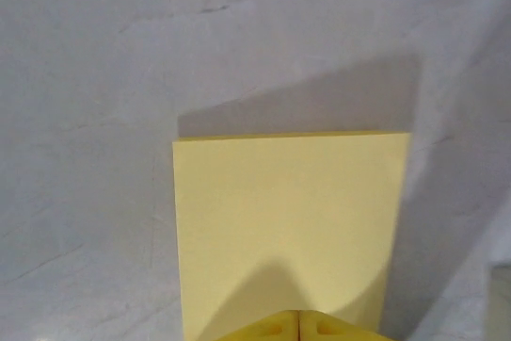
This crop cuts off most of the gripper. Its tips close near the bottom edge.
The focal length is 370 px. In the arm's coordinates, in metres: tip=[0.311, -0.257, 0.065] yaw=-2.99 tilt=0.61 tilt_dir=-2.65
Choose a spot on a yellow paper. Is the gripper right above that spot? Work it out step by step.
Yellow paper: pixel (285, 217)
Spot straight below the gripper: (224, 260)
Offset right in the picture ≈ 0.025 m
Offset up in the picture ≈ 0.012 m
Picture right, in the arm's axes = (cos(yaw), sin(yaw)) = (cos(-2.99), sin(-2.99)) = (-0.989, -0.151)
Picture up, in the arm's axes = (-sin(yaw), cos(yaw)) = (0.151, -0.989)
Move = offset right × picture right + offset up × picture up = 0.025 × (-0.989, -0.151) + 0.012 × (0.151, -0.989) = (-0.023, -0.016) m
New position = tip + move = (0.311, -0.257) + (-0.023, -0.016) = (0.288, -0.273) m
Length of the move = √((-0.023)² + (-0.016)²) = 0.028 m
Lined up (within 0.02 m)? 0.028 ≥ 0.02, so no
